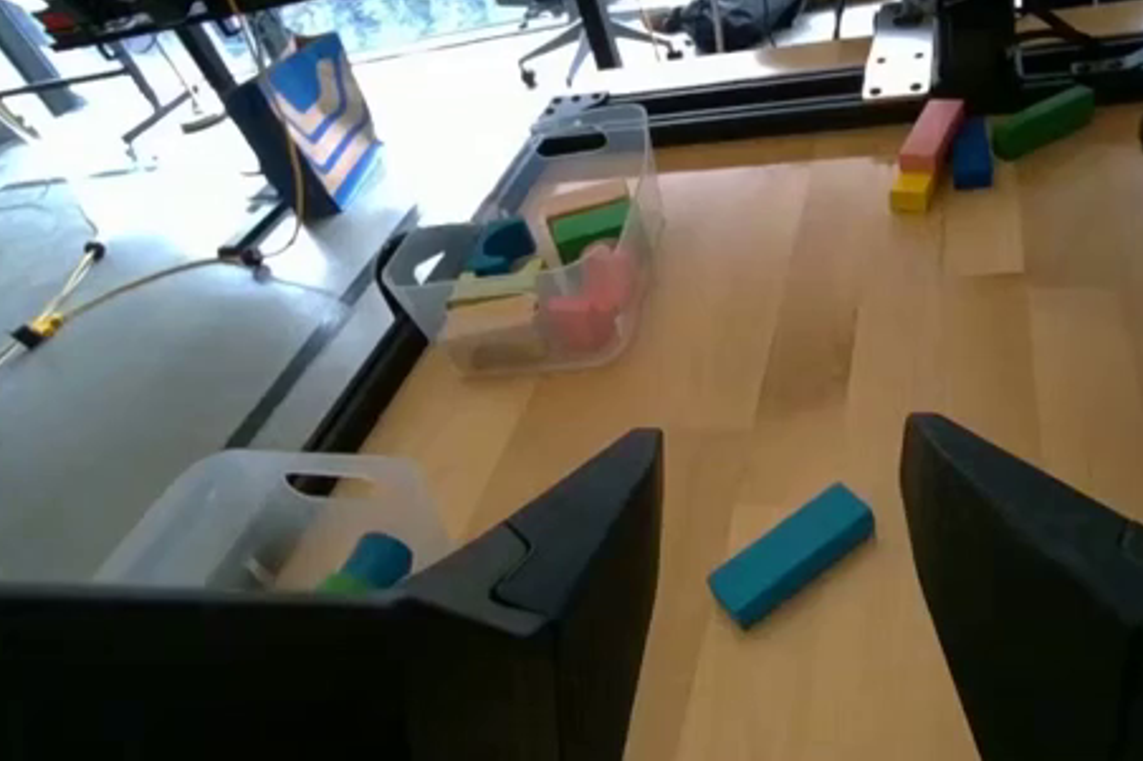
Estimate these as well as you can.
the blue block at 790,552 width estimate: 2.9 centimeters
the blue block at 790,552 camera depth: 35.3 centimeters
